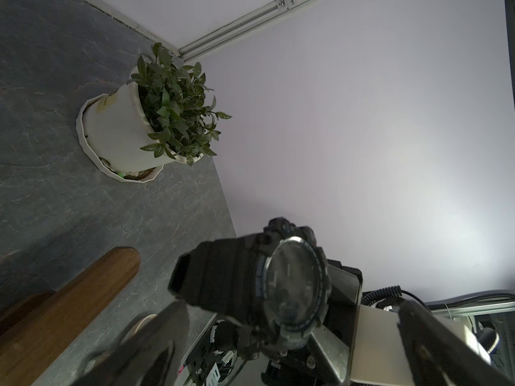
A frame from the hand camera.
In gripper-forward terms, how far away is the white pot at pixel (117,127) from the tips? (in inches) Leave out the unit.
11.3

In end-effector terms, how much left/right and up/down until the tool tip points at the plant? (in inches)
left 6.9; up 2.8

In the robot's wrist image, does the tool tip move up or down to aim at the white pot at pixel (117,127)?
up

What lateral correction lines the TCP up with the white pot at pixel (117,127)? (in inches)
left 10.7

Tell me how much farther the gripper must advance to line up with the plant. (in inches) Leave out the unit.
11.4

